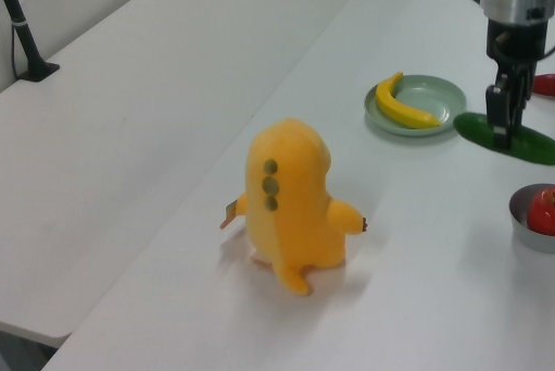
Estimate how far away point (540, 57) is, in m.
0.846
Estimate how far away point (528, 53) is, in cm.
83.5
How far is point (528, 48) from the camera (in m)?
0.832
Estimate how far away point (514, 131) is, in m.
0.945
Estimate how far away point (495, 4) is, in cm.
81.8
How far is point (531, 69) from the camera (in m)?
0.927
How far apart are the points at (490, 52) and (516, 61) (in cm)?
3.8
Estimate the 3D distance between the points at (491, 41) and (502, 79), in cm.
5.1
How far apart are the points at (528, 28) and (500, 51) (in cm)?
4.6
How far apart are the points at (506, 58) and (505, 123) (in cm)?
8.5
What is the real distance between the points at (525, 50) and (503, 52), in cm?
2.7
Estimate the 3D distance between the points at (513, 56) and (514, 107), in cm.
7.3
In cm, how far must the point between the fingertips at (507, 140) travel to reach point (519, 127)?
2.7
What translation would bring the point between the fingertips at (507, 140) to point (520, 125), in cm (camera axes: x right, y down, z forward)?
2.0, -2.1, 0.4
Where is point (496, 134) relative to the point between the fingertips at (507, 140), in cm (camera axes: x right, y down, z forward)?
-2.3, -0.9, -3.5
